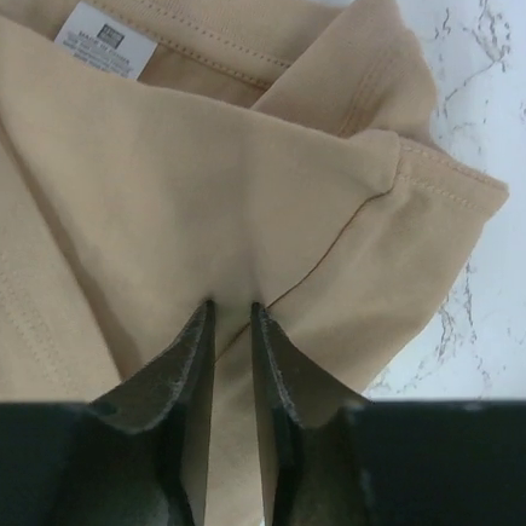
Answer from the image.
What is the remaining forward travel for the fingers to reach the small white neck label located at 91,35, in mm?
Approx. 57mm.
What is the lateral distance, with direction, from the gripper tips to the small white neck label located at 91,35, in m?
0.041m left, more or less.
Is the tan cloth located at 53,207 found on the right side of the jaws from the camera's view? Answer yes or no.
no
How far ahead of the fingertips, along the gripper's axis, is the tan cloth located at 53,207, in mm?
24mm more.
